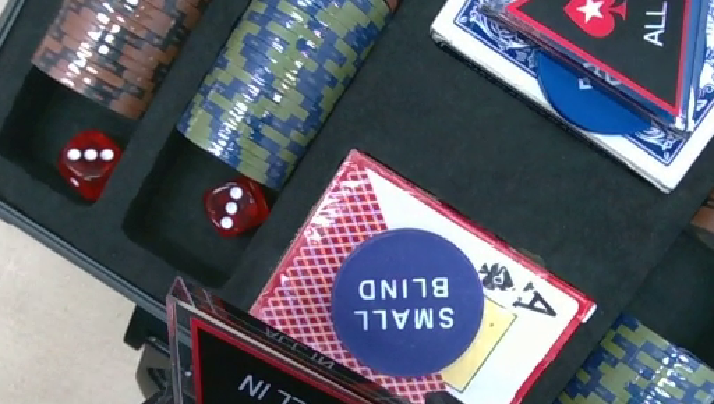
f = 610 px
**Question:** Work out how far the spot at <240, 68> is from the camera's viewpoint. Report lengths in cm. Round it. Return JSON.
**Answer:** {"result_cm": 18}

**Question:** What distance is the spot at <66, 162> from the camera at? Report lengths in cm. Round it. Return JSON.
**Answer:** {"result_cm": 20}

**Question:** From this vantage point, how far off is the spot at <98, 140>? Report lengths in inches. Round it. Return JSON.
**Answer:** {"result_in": 8}

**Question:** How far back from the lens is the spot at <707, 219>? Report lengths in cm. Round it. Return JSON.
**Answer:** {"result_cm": 20}

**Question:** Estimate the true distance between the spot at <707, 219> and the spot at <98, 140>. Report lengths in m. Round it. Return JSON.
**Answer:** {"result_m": 0.20}

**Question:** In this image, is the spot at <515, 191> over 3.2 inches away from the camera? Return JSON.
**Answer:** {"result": true}

